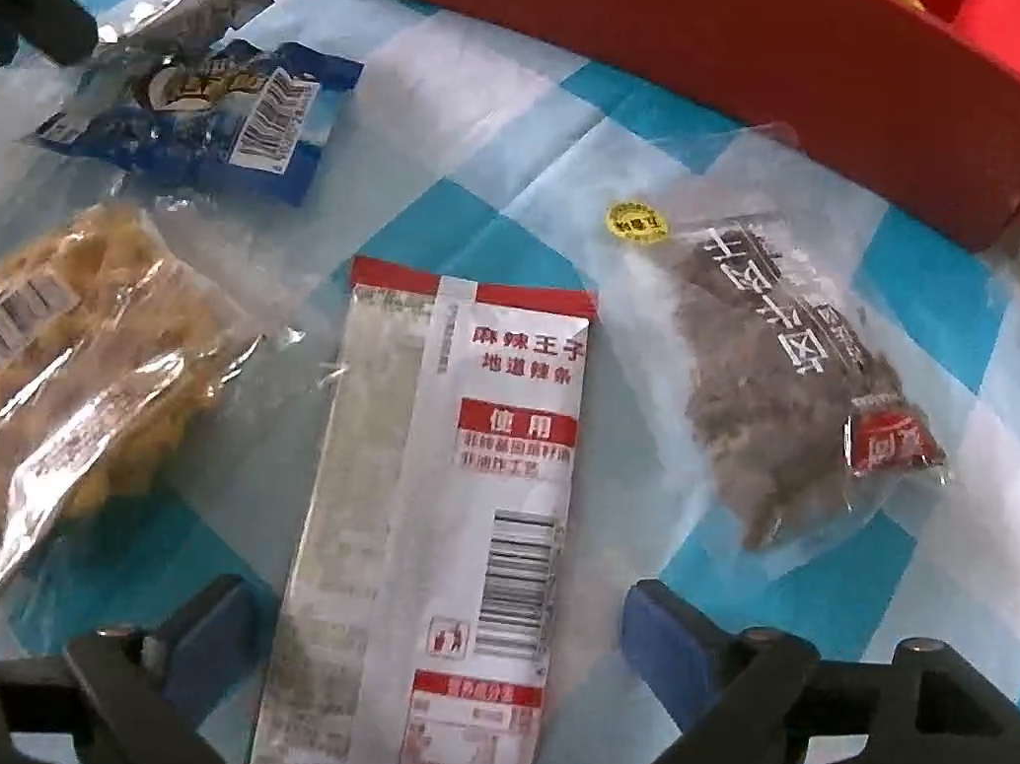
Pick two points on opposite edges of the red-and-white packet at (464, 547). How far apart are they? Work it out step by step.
True span: about 5.6 cm
Endpoints: (305, 523), (556, 562)
Span in the image = sqrt((556 - 305)^2 + (562 - 523)^2) = 254 px
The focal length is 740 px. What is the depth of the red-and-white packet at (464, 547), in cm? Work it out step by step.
Distance = focal length * true span / span in the image = 740 * 5.6 / 254 = 16.3 cm
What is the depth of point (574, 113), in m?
0.212
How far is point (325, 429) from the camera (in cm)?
16.9
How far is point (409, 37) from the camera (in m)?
0.226
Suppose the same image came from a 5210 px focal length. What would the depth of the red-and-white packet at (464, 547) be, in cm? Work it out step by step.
Distance = focal length * true span / span in the image = 5210 * 5.6 / 254 = 114.9 cm
